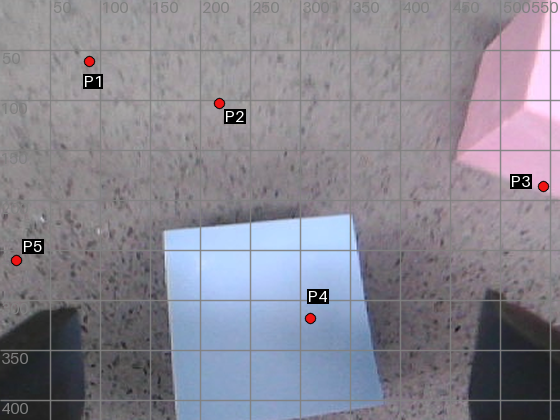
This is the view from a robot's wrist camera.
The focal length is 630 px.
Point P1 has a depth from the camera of 27.0cm.
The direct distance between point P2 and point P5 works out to 10.4cm.
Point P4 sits 19.5cm from the camera.
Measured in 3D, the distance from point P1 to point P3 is 20.4cm.
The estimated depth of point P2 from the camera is 27.3cm.
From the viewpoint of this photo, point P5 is 24.5cm away.
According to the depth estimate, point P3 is 27.6cm from the camera.
